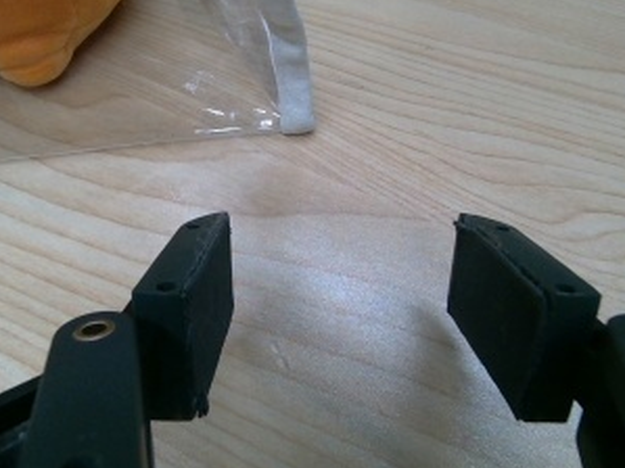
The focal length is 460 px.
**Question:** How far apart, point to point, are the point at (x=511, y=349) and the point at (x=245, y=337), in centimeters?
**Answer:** Roughly 6.1 centimeters

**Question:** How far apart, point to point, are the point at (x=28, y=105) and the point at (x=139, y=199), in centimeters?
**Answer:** Roughly 6.1 centimeters

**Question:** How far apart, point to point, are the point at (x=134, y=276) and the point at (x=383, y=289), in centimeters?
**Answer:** Roughly 6.6 centimeters

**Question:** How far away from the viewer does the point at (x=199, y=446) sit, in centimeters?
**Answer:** Roughly 10.0 centimeters

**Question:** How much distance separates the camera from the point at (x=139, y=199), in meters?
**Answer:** Roughly 0.134 meters

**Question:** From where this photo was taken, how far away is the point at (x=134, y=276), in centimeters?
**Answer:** Roughly 12.1 centimeters

